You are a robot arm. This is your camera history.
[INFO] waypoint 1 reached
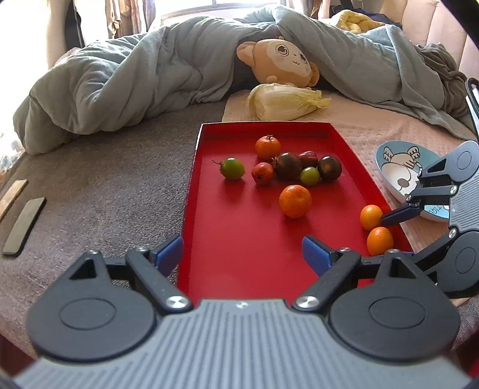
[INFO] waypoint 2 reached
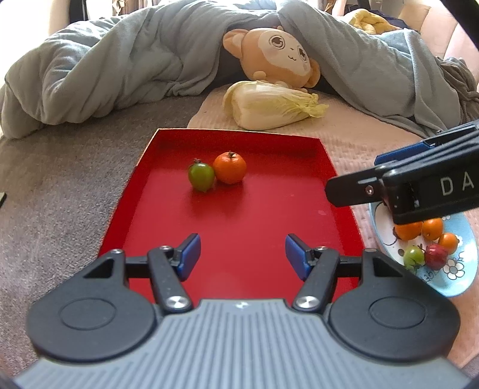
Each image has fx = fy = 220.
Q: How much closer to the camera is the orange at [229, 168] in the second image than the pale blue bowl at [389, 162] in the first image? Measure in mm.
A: 77 mm
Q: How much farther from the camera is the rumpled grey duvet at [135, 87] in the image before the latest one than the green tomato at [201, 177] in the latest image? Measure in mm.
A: 175 mm
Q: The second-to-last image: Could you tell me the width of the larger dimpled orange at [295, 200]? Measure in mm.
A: Approx. 39 mm
